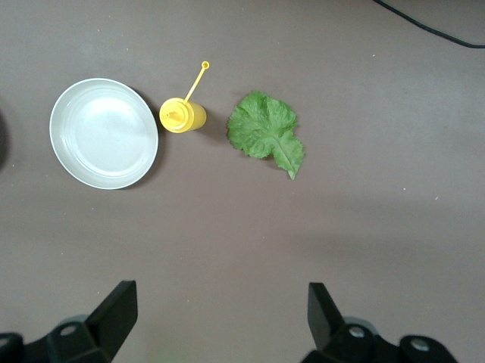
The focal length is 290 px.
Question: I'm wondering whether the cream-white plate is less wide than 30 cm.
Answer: yes

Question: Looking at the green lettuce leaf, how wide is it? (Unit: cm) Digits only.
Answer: 14.3

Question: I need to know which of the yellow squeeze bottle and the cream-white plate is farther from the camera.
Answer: cream-white plate

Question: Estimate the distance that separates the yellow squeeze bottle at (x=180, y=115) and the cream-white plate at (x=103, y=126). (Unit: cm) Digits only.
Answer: 23.3

